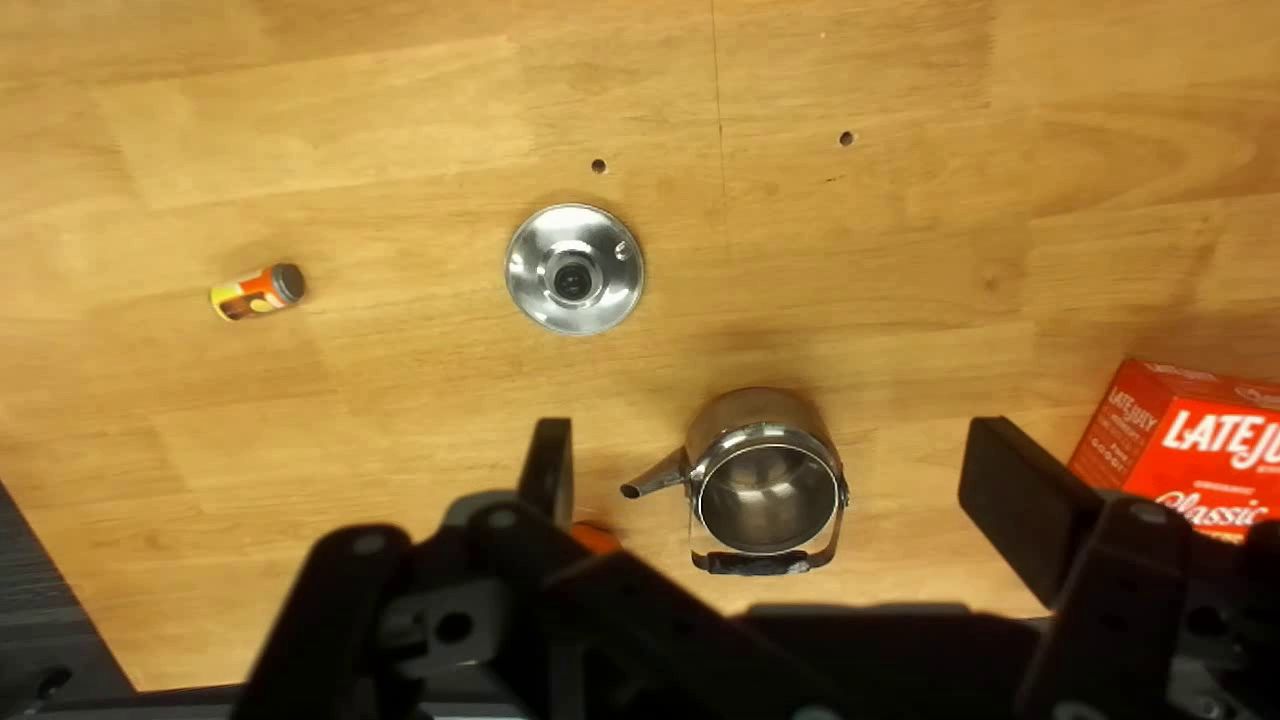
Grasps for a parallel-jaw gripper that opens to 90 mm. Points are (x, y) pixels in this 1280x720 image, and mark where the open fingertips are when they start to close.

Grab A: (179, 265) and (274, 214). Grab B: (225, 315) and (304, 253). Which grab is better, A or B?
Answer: B

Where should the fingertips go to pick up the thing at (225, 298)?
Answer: [[245, 255], [282, 317]]

